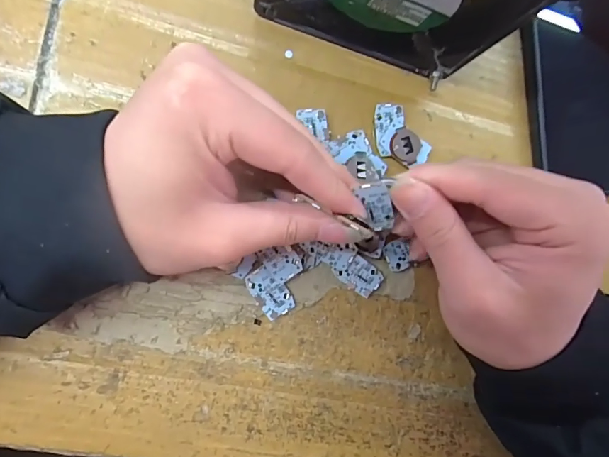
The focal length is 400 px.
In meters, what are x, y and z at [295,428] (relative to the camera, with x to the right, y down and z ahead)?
(-0.005, 0.114, 0.227)

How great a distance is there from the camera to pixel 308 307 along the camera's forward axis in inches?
9.00

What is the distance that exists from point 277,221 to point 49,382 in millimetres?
152

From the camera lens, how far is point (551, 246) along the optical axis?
0.150 metres

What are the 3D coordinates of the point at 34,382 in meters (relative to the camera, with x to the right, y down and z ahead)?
(-0.138, 0.079, 0.203)

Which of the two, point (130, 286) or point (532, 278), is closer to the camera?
point (532, 278)

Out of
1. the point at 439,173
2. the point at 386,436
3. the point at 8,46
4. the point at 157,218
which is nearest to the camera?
the point at 157,218

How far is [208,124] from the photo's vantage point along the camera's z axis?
128mm

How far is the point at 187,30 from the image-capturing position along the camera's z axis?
0.216 metres

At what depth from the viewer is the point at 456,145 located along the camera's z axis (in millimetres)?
242

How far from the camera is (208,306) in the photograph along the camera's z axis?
22.0cm

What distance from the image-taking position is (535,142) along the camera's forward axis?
9.86 inches

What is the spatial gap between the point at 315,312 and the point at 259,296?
3.6 centimetres

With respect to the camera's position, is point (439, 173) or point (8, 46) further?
point (8, 46)

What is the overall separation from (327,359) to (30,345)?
0.157m

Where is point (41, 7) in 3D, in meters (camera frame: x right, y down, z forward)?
(-0.134, -0.112, 0.201)

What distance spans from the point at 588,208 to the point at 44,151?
0.206 meters

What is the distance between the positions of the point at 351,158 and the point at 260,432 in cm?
16.2

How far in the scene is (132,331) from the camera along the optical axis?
21.0 centimetres

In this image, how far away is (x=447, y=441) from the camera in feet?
0.801

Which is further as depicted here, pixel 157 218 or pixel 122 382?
pixel 122 382

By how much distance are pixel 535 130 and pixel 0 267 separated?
28.5 cm

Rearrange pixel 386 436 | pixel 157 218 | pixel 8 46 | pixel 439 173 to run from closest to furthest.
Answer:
pixel 157 218, pixel 439 173, pixel 8 46, pixel 386 436
